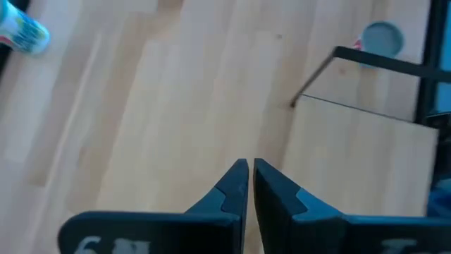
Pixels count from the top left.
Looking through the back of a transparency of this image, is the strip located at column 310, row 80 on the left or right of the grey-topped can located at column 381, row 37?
right
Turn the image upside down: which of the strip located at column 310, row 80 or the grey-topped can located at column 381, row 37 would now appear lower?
the grey-topped can
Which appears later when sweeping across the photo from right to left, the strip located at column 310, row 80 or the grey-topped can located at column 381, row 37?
the strip
